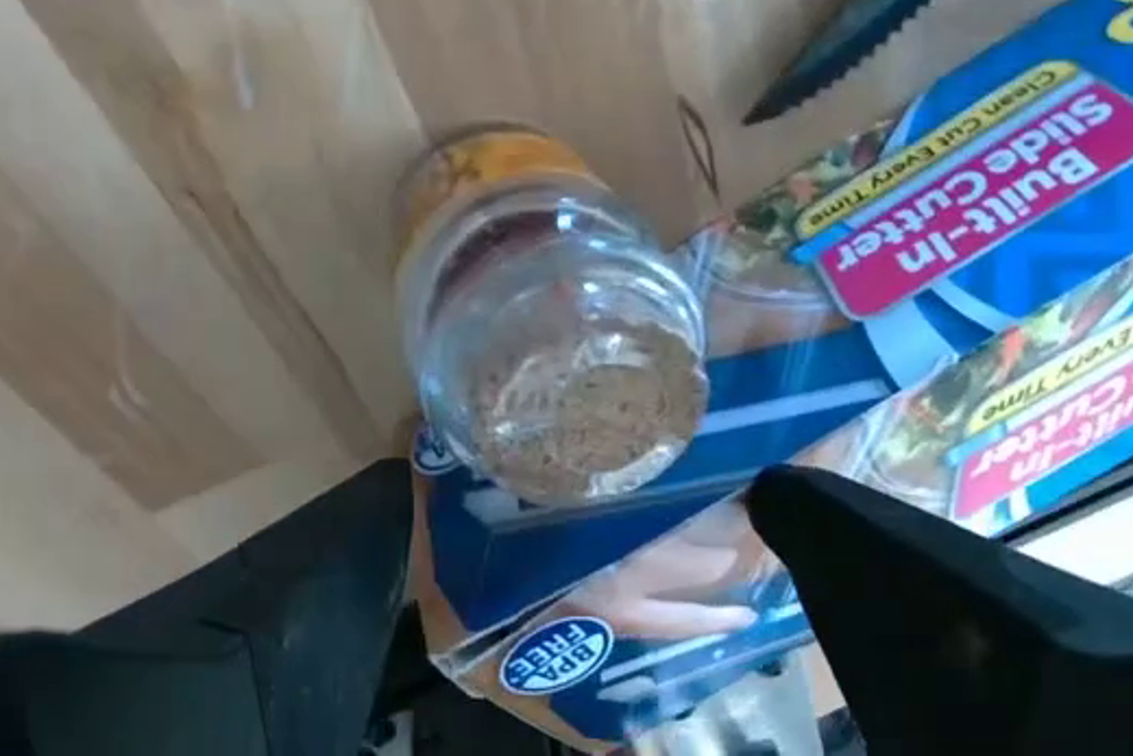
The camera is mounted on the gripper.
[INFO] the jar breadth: 4 cm
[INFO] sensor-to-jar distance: 8 cm
